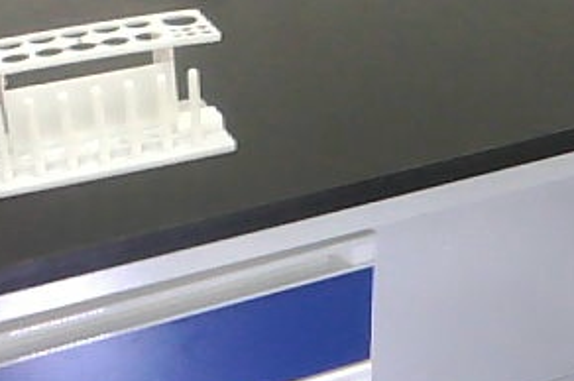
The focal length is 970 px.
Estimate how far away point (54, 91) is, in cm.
79.1
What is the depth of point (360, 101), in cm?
88.6
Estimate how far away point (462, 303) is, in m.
1.449
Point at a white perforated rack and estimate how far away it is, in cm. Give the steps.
Position in the image: (113, 122)
Edges: (80, 26), (107, 174)
Apparent size = sqrt((107 - 80)**2 + (174 - 26)**2) = 150 px
Actual size ~ 12.7 cm
Distance from the camera = focal length * actual size / apparent size = 970 * 12.7 / 150 = 82.1 cm
